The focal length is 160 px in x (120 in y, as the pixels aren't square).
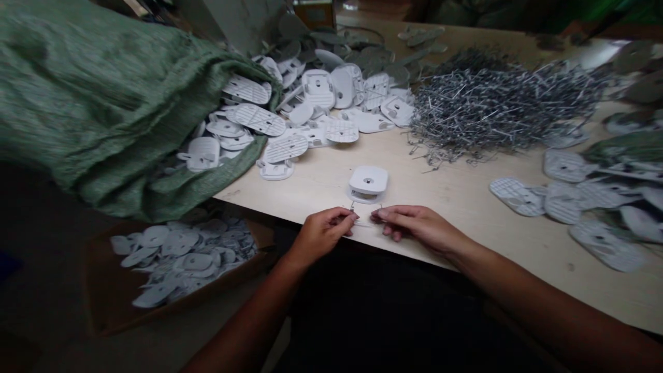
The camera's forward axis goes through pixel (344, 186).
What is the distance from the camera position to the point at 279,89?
0.513 m

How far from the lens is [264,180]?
414mm

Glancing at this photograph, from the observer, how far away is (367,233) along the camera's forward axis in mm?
358

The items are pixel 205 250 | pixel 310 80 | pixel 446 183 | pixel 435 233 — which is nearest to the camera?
pixel 435 233

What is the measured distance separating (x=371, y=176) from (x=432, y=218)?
0.161m

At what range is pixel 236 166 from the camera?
1.345 ft

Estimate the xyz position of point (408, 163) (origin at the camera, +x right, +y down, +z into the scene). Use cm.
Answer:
(16.5, -8.0, 42.3)

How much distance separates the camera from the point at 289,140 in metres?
0.431

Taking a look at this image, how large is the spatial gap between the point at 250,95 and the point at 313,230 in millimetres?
499

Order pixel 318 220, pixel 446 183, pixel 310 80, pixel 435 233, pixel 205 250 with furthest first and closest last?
pixel 205 250 > pixel 310 80 > pixel 446 183 > pixel 318 220 > pixel 435 233

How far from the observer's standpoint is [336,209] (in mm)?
298

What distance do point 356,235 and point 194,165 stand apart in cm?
45.9

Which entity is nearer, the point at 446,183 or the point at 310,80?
the point at 446,183

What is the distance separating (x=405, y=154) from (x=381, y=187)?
171 mm

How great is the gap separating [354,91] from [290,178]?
38.1cm

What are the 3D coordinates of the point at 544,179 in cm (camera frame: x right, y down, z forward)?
(47.7, -2.5, 39.3)

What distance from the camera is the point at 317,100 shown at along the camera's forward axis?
0.480 meters

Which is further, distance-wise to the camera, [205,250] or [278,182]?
[205,250]

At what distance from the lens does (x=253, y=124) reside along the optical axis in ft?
1.424

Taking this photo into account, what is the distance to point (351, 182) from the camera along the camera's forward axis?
34.7 centimetres

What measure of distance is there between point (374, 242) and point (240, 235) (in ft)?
2.456

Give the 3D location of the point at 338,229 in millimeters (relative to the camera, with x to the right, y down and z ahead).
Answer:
(-11, 96, 278)
